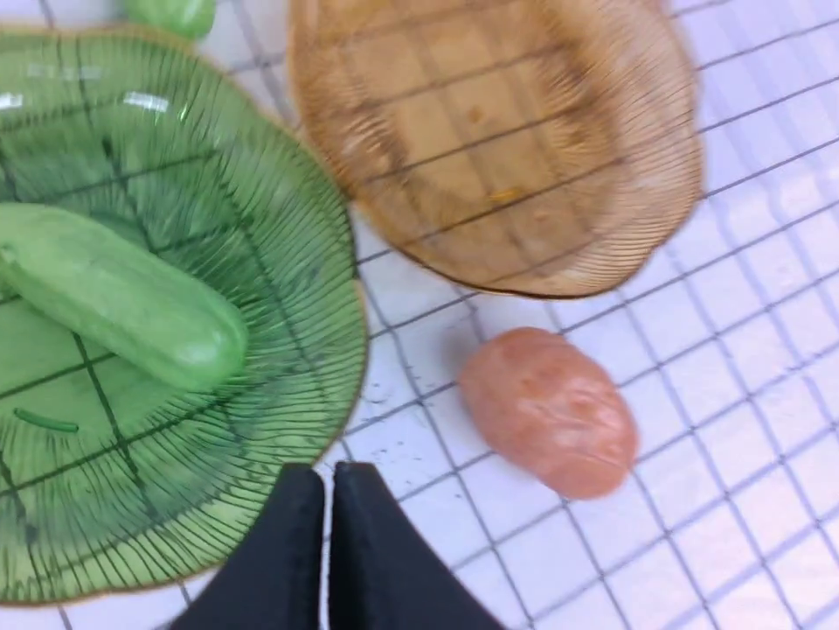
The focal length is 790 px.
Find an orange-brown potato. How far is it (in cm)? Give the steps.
Position in the image: (550, 412)
Endpoints: (474, 352), (629, 471)
Size in pixels = √((629 − 474)² + (471 − 352)²) = 195 px
True size ≈ 9.0 cm
Distance = focal length × true size / size in pixels = 790 × 9.0 / 195 = 36.5 cm
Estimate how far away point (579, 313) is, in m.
0.443
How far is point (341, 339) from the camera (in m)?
0.364
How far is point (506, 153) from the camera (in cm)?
45.7
